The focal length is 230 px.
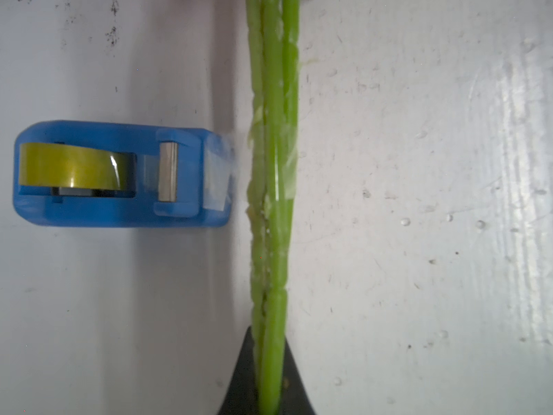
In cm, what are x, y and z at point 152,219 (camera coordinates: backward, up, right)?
(-12.0, -0.6, -6.6)

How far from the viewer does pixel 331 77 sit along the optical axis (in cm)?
12.6

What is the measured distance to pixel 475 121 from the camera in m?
0.110

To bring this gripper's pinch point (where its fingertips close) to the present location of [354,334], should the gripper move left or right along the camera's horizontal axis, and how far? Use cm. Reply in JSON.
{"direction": "right", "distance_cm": 4.5}

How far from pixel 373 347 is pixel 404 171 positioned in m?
0.083

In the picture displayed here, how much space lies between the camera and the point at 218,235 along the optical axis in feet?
0.469

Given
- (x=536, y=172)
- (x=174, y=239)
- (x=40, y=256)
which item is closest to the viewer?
(x=536, y=172)

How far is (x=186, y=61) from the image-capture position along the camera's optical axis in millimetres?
149

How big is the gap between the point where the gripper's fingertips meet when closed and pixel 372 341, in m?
0.060

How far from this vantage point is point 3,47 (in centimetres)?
20.2

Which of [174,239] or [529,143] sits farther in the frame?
[174,239]

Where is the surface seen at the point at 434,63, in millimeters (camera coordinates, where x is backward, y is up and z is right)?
(-114, 64, 75)

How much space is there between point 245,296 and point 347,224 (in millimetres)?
70

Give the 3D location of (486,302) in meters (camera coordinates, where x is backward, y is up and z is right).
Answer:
(-0.109, -0.039, 0.092)

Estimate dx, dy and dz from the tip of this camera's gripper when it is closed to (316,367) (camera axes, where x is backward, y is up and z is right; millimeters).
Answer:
(-32, -31, 26)

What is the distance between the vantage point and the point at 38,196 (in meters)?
0.117

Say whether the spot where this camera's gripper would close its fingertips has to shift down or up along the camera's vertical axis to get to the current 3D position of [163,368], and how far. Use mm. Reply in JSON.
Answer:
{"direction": "down", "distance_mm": 52}

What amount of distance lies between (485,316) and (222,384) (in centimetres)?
14.1

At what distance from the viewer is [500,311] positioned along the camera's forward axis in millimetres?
108

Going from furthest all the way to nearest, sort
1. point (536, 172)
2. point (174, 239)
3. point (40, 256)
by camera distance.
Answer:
point (40, 256), point (174, 239), point (536, 172)

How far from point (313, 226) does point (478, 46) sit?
0.107 m

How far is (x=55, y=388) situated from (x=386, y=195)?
0.923 ft

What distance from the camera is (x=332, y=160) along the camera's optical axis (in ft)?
0.412

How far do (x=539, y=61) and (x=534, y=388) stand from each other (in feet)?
0.421

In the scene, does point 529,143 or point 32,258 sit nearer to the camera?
point 529,143

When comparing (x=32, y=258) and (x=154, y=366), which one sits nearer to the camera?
(x=154, y=366)

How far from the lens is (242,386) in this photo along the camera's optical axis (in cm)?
6.6
